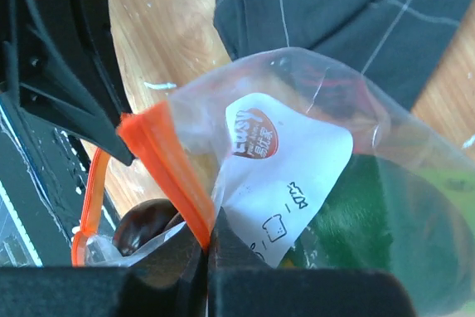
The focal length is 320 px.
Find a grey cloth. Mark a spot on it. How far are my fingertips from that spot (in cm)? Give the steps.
Where the fingertips would meet: at (210, 213), depth ≈ 14.9 cm
Grey cloth: at (390, 26), depth ≈ 22.3 cm
Ahead = object depth - fingertip depth = 22.3 - 14.9 = 7.4 cm
Right of the fingertips ≈ 12.2 cm
Down from the fingertips ≈ -12.1 cm
Distance = √(ahead² + right² + down²) = √(7.4² + 12.2² + (-12.1)²) = 18.7 cm
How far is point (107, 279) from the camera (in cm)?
3.3
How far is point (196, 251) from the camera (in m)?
0.092
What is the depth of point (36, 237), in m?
0.373
